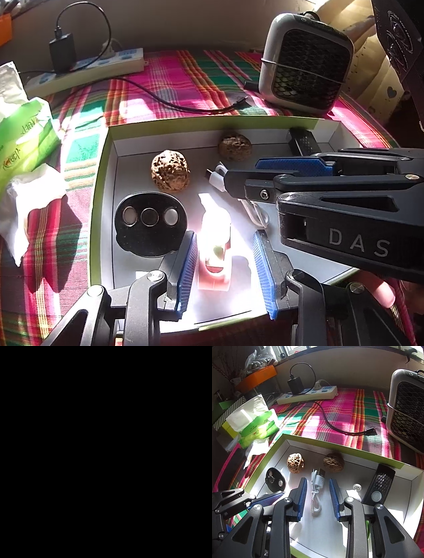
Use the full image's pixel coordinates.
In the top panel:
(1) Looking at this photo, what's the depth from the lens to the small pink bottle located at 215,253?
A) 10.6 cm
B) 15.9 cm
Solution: A
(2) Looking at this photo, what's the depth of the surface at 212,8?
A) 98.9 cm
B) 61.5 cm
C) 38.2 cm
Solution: C
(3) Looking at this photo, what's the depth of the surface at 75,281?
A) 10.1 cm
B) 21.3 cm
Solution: A
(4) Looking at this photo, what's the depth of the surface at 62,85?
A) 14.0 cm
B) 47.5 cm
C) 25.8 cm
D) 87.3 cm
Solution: C
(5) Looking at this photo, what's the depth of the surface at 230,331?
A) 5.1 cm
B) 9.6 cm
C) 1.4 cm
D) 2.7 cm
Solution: B
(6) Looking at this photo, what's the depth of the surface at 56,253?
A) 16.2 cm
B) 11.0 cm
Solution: B
